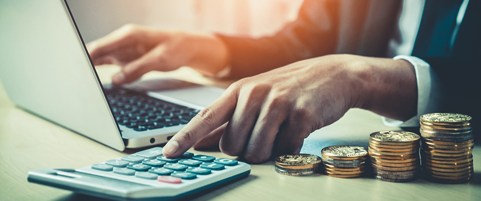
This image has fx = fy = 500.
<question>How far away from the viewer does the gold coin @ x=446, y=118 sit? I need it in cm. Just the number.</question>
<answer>38.1</answer>
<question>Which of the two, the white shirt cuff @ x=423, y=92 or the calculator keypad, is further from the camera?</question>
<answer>white shirt cuff</answer>
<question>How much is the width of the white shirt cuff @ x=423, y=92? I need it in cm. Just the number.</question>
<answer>6.8</answer>
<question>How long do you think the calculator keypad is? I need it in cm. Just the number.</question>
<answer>11.2</answer>
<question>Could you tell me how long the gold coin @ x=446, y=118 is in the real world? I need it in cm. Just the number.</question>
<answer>3.9</answer>
